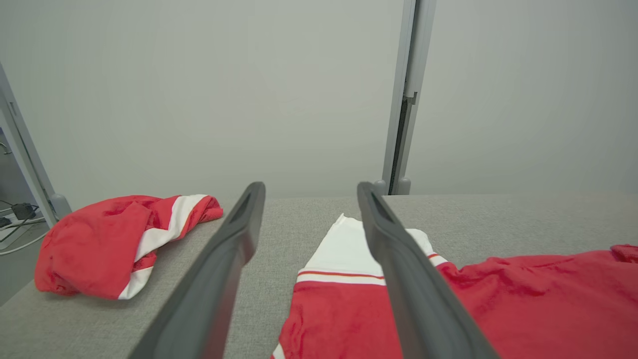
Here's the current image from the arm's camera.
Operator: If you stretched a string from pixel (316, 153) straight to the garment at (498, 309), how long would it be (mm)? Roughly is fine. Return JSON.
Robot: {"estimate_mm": 556}
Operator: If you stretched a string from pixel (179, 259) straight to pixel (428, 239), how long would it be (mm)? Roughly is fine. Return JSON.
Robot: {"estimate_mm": 314}
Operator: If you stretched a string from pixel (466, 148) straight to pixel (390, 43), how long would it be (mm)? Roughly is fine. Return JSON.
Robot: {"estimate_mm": 393}
